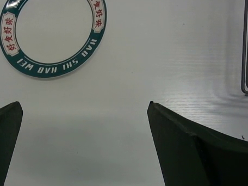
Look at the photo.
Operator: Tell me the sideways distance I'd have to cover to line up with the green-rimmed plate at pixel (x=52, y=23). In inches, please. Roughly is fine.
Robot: left: 2
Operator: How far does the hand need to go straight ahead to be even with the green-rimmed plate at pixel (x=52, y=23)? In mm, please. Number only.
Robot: 213
